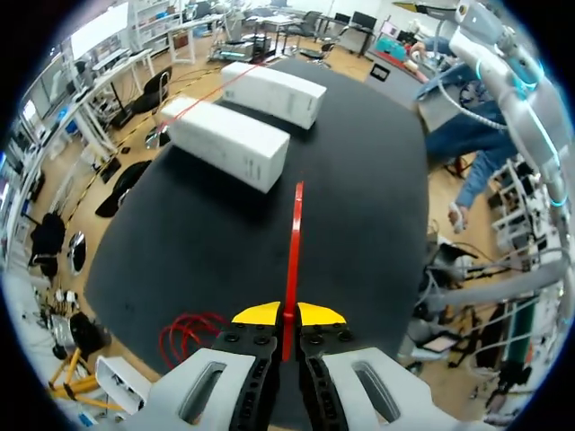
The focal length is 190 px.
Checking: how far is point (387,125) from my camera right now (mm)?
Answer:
~544 millimetres.
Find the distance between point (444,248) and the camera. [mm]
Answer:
~919 millimetres.
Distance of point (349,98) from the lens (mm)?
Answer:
~565 millimetres.
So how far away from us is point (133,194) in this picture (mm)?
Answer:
~309 millimetres.
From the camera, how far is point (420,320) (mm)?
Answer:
~765 millimetres.
